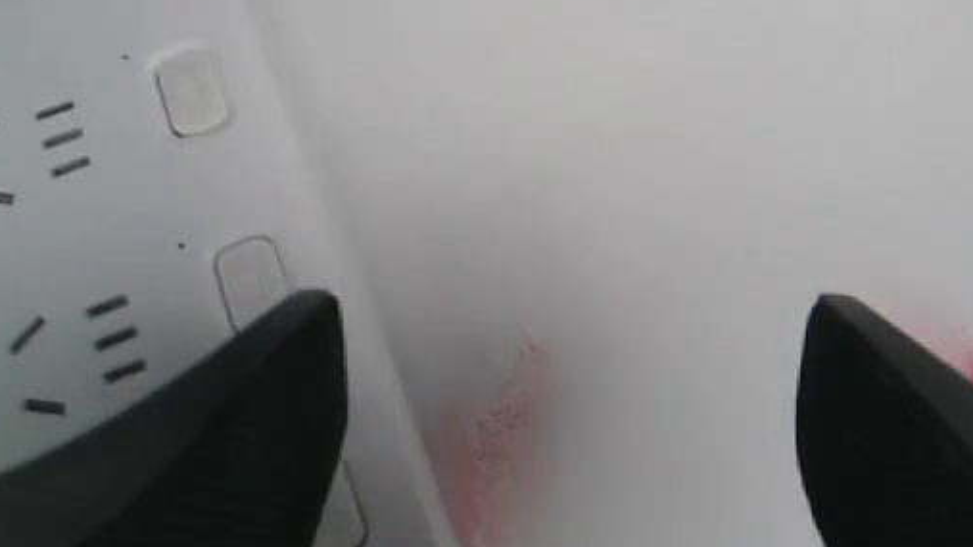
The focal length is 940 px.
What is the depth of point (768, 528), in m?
0.19
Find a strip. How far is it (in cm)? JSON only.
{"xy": [35, 327], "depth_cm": 17.3}
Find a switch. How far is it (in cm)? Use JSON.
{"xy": [252, 281], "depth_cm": 17.7}
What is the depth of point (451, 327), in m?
0.20
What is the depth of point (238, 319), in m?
0.17
